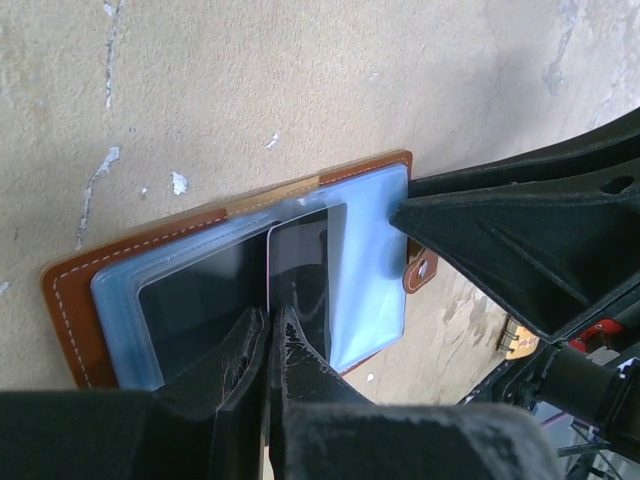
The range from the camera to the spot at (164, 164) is 12 centimetres.
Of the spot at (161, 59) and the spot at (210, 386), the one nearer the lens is the spot at (210, 386).
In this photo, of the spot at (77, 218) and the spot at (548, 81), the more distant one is the spot at (548, 81).
